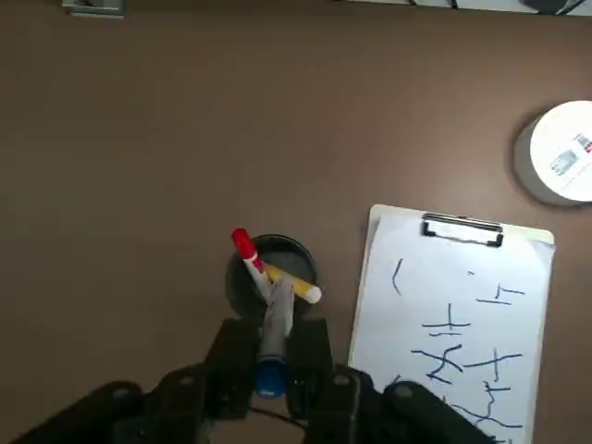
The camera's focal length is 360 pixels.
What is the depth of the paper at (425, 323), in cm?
42.2
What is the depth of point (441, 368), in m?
0.420
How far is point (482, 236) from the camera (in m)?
0.428
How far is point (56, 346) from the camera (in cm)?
44.4
